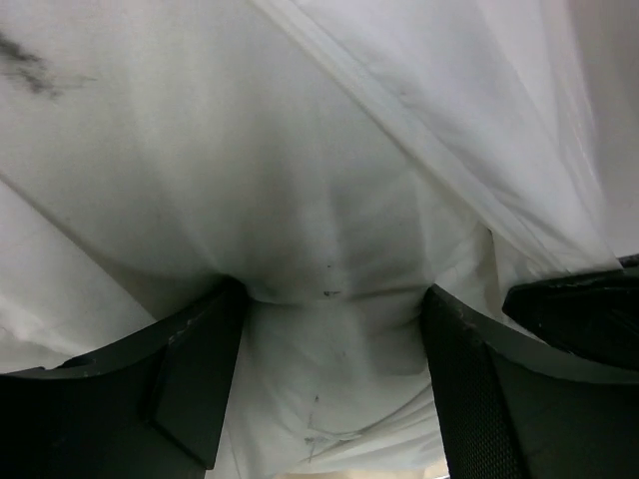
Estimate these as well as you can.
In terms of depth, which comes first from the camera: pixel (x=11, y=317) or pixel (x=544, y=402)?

Looks like pixel (x=544, y=402).

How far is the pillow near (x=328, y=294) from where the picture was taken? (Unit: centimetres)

Close to 13.7 cm.

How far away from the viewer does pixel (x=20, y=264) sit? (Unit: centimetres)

11.8 cm.

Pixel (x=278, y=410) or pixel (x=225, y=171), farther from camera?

That's pixel (x=278, y=410).

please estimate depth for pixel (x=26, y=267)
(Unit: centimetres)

It's about 11.9 cm away.

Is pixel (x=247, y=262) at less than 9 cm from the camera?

No.

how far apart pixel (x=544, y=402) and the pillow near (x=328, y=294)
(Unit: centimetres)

I get 8.2 cm.

